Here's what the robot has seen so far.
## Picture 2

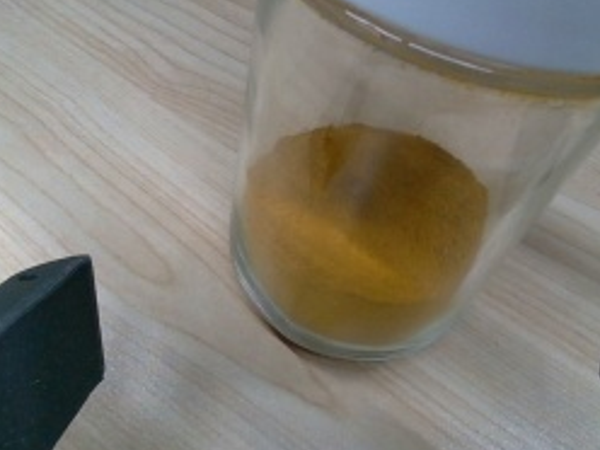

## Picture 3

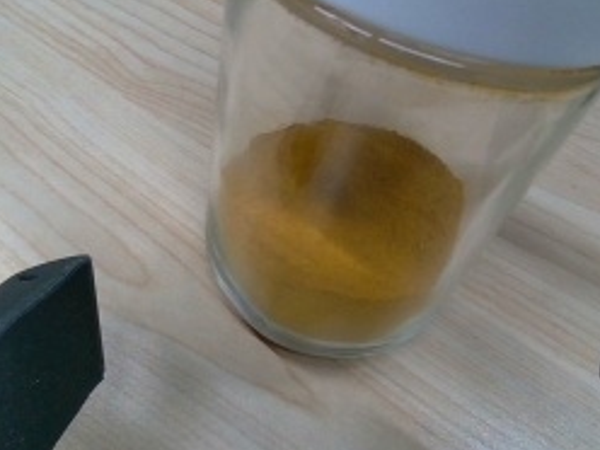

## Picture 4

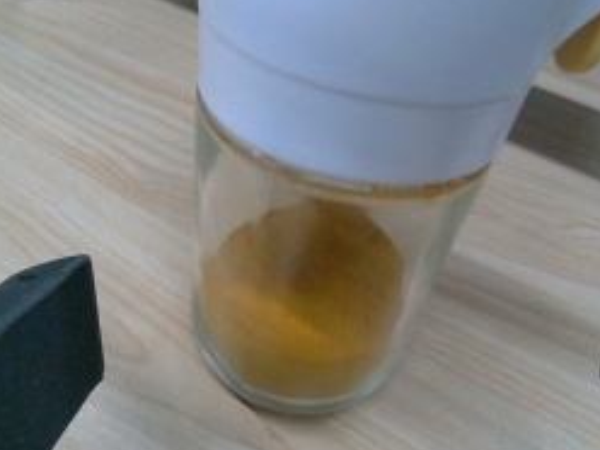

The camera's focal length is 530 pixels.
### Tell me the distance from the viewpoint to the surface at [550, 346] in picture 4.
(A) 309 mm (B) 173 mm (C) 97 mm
(B)

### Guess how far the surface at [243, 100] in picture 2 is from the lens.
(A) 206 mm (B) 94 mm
(A)

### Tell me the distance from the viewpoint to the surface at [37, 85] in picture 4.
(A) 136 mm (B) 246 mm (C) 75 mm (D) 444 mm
(B)

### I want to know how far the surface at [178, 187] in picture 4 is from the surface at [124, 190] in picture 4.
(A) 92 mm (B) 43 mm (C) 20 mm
(C)

